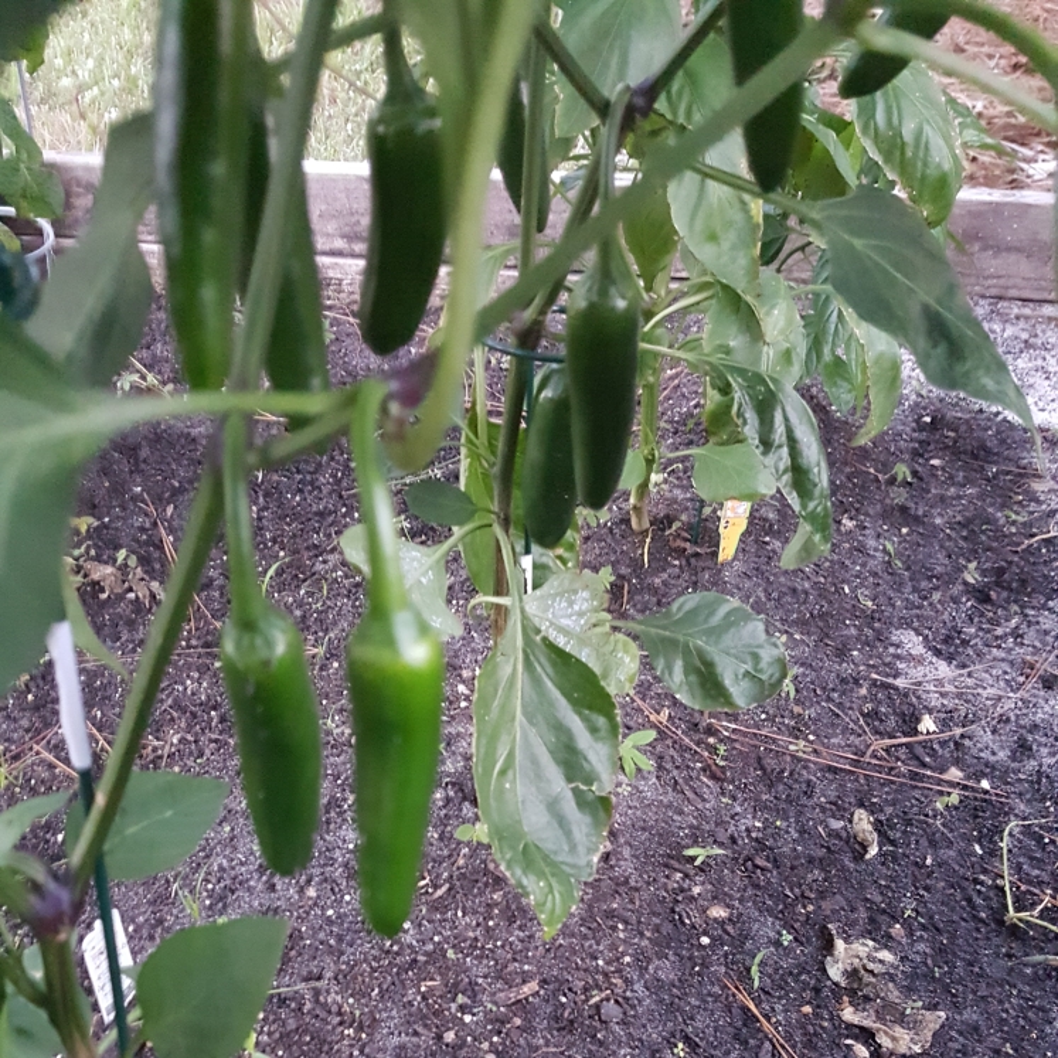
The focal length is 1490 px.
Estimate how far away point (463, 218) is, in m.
0.301
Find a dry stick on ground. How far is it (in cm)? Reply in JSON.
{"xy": [849, 757], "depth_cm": 91.4}
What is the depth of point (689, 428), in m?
1.162
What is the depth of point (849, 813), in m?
0.874
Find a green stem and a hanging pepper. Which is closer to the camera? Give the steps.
Green stem: at (150, 673), depth ≈ 35.7 cm
Hanging pepper: at (388, 701), depth ≈ 31.3 cm
Depths: 31.3 < 35.7
Closer to the camera: hanging pepper
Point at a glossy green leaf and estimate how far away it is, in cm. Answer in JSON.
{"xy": [543, 768], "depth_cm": 58.9}
